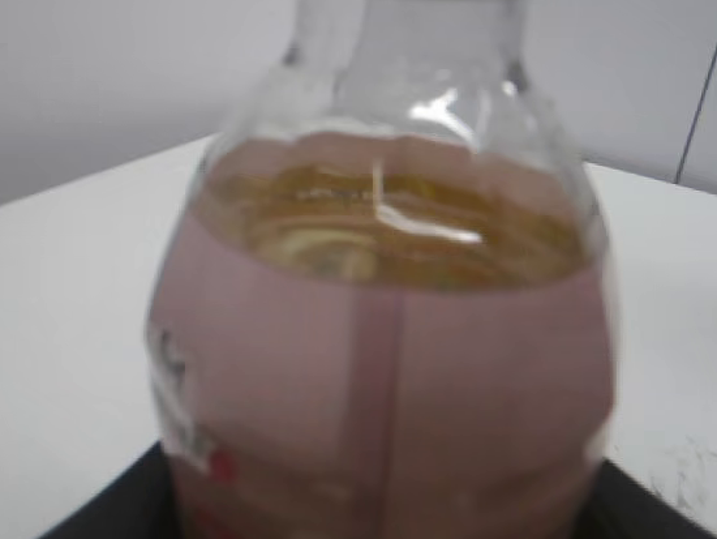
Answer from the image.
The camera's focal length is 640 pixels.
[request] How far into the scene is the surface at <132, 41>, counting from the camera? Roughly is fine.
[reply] About 51 cm.
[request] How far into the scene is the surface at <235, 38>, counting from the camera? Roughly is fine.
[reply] About 58 cm.
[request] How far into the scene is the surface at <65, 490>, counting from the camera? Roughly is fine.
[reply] About 23 cm.
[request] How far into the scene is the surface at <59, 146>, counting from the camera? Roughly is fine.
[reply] About 50 cm.
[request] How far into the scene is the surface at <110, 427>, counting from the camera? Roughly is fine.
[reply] About 25 cm.
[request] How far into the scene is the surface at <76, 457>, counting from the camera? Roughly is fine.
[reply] About 24 cm.
